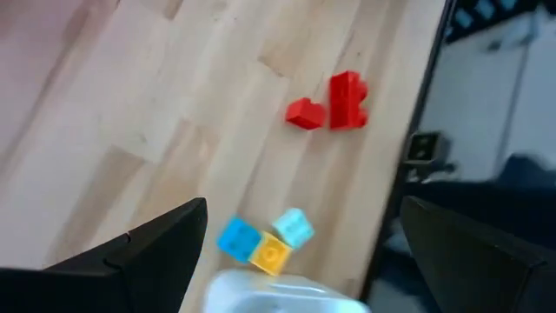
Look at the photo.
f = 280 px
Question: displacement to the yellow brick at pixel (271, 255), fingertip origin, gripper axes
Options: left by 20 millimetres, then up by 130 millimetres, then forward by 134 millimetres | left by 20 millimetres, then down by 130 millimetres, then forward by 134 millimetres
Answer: left by 20 millimetres, then down by 130 millimetres, then forward by 134 millimetres

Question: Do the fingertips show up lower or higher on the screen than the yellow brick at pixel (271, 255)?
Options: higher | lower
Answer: higher

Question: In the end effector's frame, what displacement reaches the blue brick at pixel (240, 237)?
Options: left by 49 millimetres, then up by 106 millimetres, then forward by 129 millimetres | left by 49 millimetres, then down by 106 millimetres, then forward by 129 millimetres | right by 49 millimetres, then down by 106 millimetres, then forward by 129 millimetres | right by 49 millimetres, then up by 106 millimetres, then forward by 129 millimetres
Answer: left by 49 millimetres, then down by 106 millimetres, then forward by 129 millimetres

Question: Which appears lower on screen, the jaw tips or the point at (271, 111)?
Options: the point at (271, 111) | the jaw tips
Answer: the jaw tips

